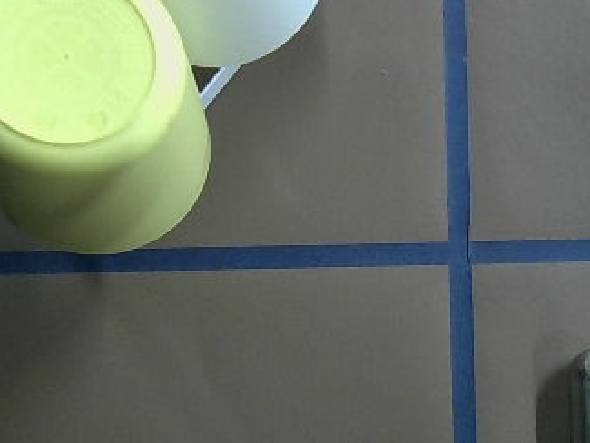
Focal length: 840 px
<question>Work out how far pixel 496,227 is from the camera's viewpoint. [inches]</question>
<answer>It's roughly 14.1 in from the lens.</answer>
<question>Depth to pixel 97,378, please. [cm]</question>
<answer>Somewhere near 36.6 cm.</answer>
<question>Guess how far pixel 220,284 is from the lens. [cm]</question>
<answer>36.6 cm.</answer>
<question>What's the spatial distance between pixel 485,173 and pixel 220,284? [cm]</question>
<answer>Looks like 12.3 cm.</answer>
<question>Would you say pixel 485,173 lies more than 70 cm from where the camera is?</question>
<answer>No.</answer>
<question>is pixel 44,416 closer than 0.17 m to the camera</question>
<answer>No.</answer>
